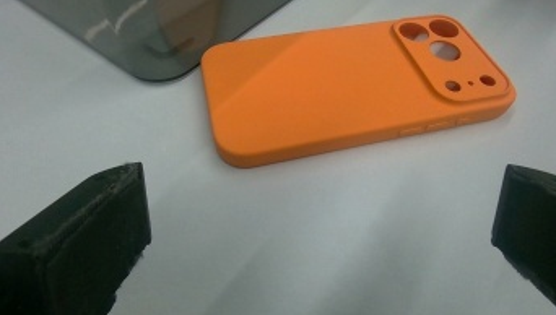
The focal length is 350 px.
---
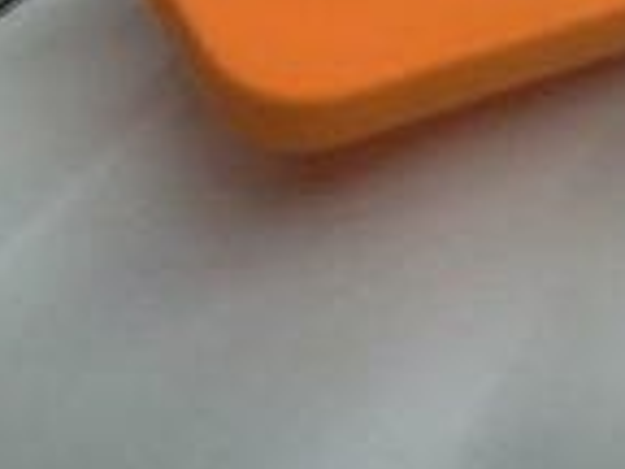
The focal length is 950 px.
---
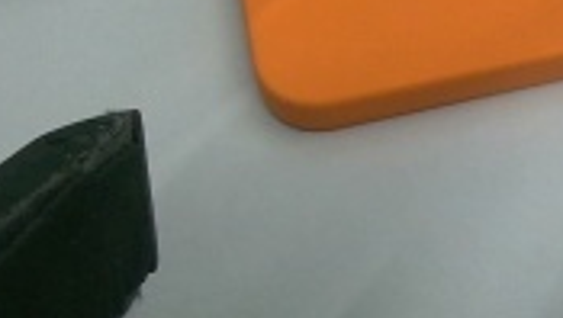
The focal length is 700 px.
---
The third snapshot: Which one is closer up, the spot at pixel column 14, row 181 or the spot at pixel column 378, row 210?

Between the spot at pixel column 14, row 181 and the spot at pixel column 378, row 210, the one more in the foreground is the spot at pixel column 14, row 181.

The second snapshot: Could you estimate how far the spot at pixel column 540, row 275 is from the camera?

The z-distance from the camera to the spot at pixel column 540, row 275 is 6.6 in.

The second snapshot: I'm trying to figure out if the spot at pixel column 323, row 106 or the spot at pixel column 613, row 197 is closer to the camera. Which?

The spot at pixel column 323, row 106 and the spot at pixel column 613, row 197 differ in depth, and the closer of them is the spot at pixel column 323, row 106.

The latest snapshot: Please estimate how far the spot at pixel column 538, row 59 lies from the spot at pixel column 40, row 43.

A straight line from the spot at pixel column 538, row 59 to the spot at pixel column 40, row 43 would be 4.7 in long.

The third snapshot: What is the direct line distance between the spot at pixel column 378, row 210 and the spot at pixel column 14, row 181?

From the spot at pixel column 378, row 210 to the spot at pixel column 14, row 181 it is 3.4 in.

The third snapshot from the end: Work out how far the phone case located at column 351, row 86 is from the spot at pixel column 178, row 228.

The distance from the phone case located at column 351, row 86 to the spot at pixel column 178, row 228 is 4.1 in.

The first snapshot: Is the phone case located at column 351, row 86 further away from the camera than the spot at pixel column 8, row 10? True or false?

false

